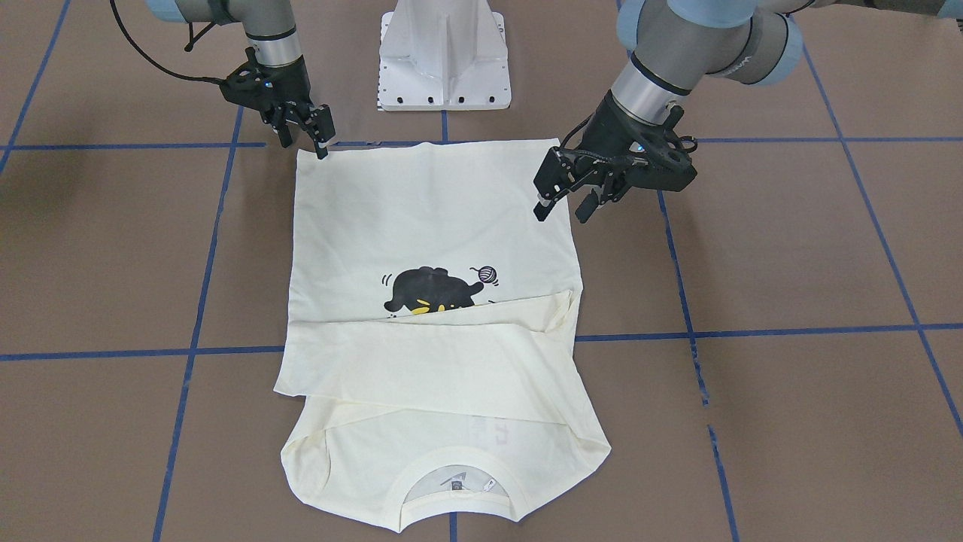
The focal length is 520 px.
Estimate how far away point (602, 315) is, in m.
0.866
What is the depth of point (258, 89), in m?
0.780
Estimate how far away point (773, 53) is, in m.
0.549
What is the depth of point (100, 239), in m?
0.880
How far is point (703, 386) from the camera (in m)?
0.819
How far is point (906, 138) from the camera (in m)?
1.064
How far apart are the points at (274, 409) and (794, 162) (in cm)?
104.3
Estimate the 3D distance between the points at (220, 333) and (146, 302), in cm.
14.2
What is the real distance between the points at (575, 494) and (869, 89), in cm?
106.5
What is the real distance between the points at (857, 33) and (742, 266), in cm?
72.1
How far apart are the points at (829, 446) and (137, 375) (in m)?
1.057
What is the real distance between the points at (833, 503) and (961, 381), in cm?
32.4
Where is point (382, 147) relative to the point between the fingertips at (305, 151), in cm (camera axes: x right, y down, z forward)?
13.7, -1.2, 2.2
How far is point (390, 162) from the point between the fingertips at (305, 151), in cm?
15.4
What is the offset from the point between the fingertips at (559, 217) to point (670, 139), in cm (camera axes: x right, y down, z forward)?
10.0, -6.8, -14.3
